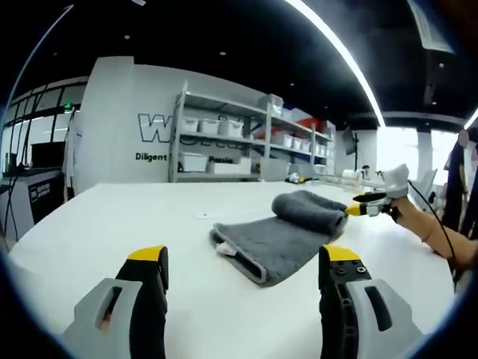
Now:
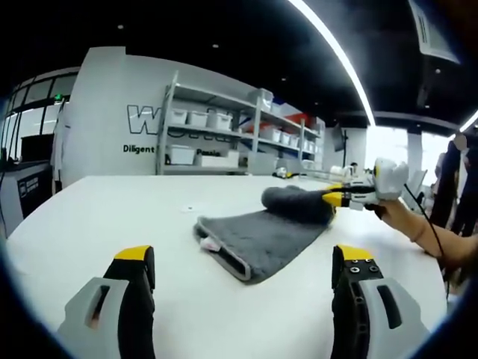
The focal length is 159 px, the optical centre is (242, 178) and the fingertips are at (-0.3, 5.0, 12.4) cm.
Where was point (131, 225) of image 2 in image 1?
[146, 231]
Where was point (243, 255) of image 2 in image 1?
[258, 259]
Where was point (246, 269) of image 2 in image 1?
[262, 272]
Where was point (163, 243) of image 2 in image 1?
[179, 248]
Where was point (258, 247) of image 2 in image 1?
[272, 252]
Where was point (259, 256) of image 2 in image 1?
[274, 260]
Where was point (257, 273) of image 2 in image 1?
[273, 276]
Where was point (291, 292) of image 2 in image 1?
[304, 293]
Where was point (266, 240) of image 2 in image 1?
[280, 245]
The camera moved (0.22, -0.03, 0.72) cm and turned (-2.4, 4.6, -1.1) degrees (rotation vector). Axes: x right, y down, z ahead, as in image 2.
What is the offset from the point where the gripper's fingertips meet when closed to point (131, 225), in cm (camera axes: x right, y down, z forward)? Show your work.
In image 1: (146, 231)
Lens distortion: too large to triangulate
Depth by eye ≈ 24.5 cm
Right of the camera ≈ -21.5 cm
Down from the camera ≈ 9.1 cm
From the fingertips = (right, down, depth) - fingertips = (-21.5, 9.1, 24.5) - (-0.3, 5.0, 12.4) = (-21.2, 4.1, 12.1) cm
Between the fingers? no
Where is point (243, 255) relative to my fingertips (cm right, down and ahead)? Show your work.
In image 1: (258, 259)
Lens distortion: small
Corrected for the turn = (258, 259) rotated by (2.4, -4.6, 1.1) degrees = (244, 251)
Disparity in y = 251 - 255 = -4 px, too small to triangulate
Depth by eye ≈ 19.3 cm
Right of the camera ≈ 0.1 cm
Down from the camera ≈ 10.1 cm
From the fingertips = (right, down, depth) - fingertips = (0.1, 10.1, 19.3) - (-0.3, 5.0, 12.4) = (0.4, 5.1, 6.9) cm
Between the fingers? no
